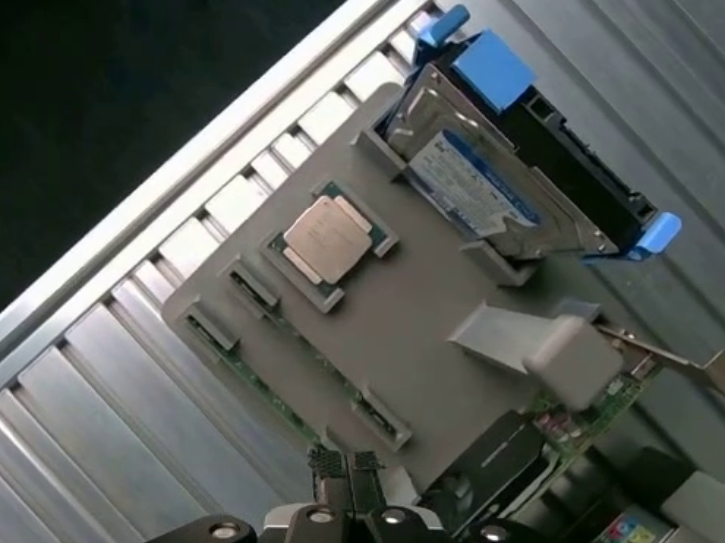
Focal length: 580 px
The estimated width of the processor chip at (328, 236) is 4 centimeters.
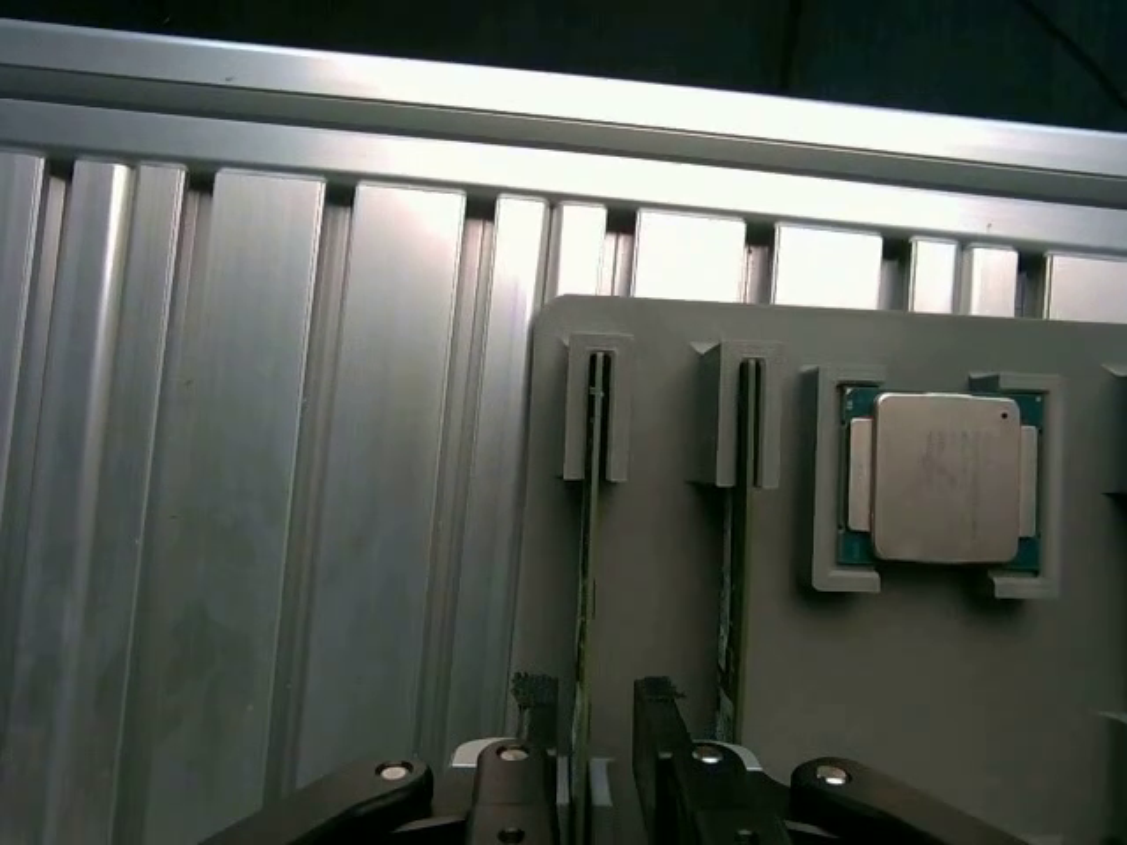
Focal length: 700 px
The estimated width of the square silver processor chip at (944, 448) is 4 centimeters.
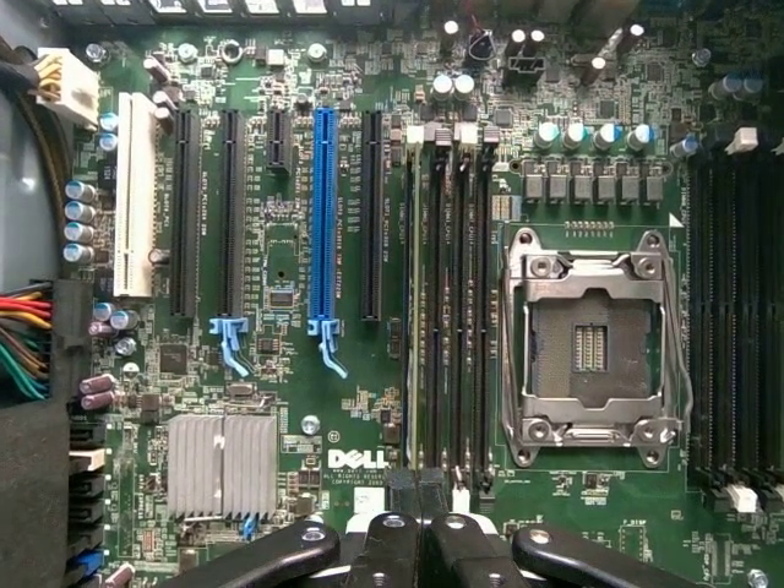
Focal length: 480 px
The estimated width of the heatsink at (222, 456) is 4 centimeters.
